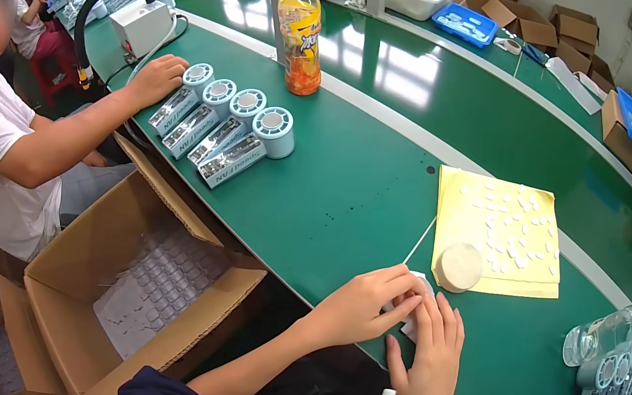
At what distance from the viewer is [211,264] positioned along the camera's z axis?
2.427 feet

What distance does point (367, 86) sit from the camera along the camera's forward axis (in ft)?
2.902

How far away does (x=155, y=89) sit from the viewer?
50.2cm

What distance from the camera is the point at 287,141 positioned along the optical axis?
44.5cm

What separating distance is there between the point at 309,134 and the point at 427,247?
25.4 centimetres

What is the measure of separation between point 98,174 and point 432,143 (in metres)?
0.843

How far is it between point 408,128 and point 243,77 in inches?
13.29

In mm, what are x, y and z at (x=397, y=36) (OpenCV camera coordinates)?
(245, -438, 745)

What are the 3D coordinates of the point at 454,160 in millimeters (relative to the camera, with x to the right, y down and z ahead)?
(228, -52, 456)

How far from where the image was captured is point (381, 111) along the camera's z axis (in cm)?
51.6

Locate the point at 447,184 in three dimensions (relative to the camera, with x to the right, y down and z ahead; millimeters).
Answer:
(195, -14, 419)

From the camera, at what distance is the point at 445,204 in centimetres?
40.7

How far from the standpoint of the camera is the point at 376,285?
0.305 m

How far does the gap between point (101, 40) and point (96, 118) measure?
77.4cm

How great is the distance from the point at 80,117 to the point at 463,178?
651mm

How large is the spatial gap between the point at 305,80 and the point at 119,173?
0.607 m

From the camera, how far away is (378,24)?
2.402 feet

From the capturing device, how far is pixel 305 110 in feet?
1.700
